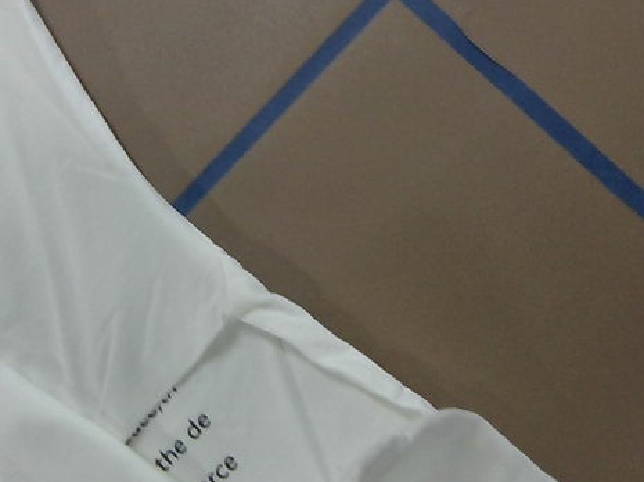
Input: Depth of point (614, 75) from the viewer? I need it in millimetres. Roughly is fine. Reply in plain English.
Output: That's 286 mm.
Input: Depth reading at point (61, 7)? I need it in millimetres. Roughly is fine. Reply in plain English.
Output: Looks like 343 mm.
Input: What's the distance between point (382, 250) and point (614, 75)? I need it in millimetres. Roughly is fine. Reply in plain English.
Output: Around 130 mm.
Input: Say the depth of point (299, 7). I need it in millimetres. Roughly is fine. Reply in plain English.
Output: Point (299, 7) sits about 316 mm away.
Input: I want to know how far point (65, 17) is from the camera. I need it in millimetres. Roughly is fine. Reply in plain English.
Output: It's roughly 342 mm from the lens.
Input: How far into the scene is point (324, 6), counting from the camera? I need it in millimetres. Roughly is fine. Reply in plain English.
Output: I'd say 314 mm.
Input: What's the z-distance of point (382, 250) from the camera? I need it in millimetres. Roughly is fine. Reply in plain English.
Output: 301 mm, roughly.
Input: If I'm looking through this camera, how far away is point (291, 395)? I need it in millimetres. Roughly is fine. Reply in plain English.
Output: I'd estimate 306 mm.
